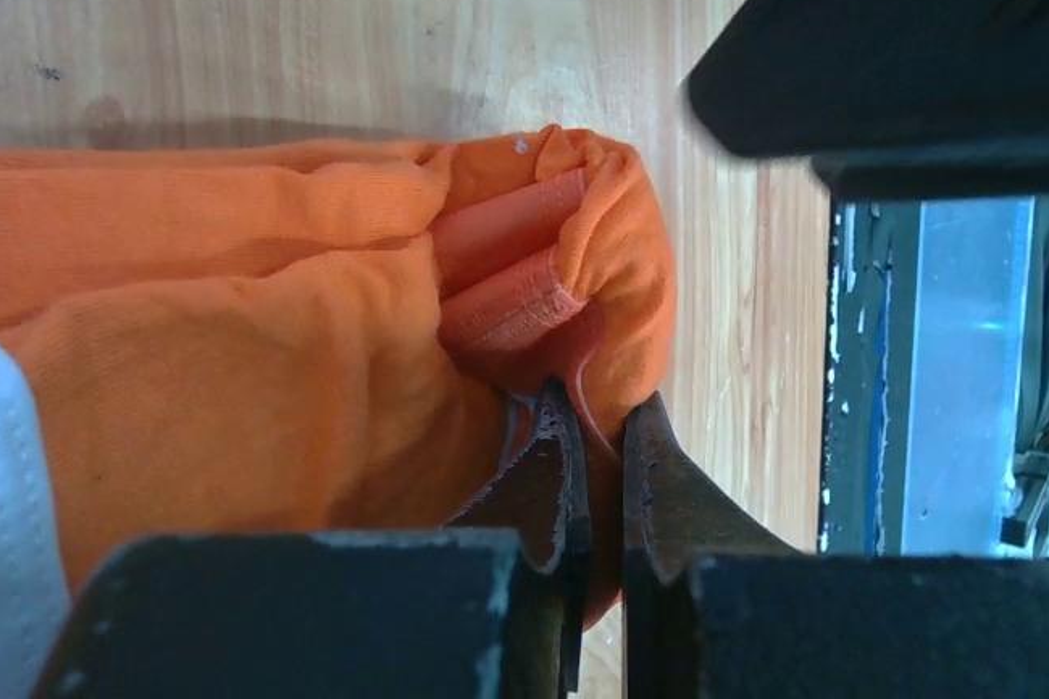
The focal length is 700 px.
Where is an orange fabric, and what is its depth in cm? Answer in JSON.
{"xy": [271, 312], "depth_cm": 9.0}
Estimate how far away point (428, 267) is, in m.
0.113
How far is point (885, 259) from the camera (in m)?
0.356
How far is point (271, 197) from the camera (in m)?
0.094
